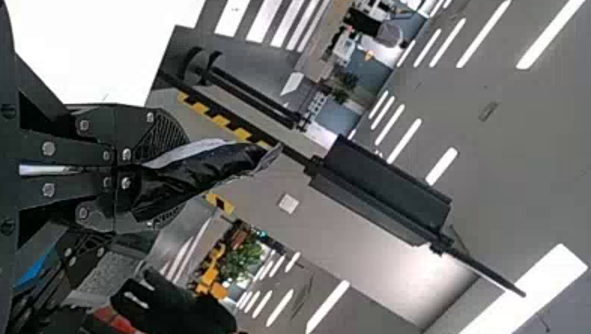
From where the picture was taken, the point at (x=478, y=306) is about 2.2 metres away.
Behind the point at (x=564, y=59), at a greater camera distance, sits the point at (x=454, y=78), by 2.6 metres.
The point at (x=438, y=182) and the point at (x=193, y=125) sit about 3.0 metres from each other.
